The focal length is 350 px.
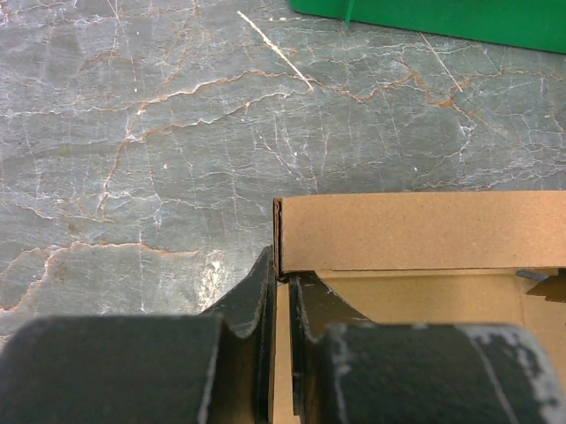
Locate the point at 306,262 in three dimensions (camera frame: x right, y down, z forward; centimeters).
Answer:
(0.5, 1.5, 10.5)

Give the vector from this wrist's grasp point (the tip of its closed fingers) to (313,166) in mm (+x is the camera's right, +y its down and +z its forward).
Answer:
(17, -46, 48)

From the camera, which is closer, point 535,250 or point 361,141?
point 535,250

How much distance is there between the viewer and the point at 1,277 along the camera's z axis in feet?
0.610

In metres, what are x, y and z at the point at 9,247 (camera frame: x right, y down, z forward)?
(-0.154, 0.019, 0.189)

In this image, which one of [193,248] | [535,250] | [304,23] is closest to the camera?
[535,250]

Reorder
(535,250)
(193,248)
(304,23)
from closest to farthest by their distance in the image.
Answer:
(535,250)
(193,248)
(304,23)

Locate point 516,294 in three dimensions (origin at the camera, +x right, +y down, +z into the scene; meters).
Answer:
(0.121, 0.043, 0.182)

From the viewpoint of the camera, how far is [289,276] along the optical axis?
109mm

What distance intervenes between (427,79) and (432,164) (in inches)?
2.11

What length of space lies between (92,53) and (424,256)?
8.67 inches

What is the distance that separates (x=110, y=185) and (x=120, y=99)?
5.2 cm

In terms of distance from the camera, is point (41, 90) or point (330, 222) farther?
point (41, 90)

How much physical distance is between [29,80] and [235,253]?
0.532ft

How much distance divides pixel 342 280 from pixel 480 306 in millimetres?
74

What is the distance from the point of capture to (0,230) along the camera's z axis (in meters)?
0.190

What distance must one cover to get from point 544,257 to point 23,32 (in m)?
0.290

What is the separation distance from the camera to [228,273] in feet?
0.614

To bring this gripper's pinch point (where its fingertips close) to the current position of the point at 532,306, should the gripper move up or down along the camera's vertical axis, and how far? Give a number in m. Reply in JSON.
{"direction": "down", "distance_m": 0.031}

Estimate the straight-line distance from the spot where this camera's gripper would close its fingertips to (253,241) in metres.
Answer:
0.044

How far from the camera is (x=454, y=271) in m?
0.185

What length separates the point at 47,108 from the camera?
20.2cm

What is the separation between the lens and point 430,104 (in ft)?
0.669

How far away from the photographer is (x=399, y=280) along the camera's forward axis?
0.185 m

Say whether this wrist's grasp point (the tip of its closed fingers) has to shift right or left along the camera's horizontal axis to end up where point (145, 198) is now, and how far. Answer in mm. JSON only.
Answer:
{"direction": "left", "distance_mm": 78}

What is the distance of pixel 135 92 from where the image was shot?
0.669 feet

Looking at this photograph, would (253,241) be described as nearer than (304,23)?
Yes
